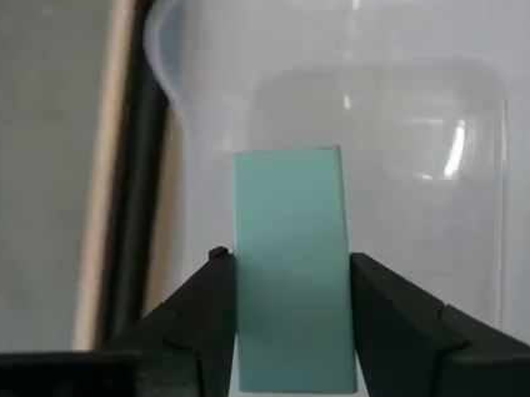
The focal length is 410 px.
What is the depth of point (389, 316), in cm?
7.8
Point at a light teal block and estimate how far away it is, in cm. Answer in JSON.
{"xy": [290, 220], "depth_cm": 10.0}
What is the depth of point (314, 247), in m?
0.098
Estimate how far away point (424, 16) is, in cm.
18.7
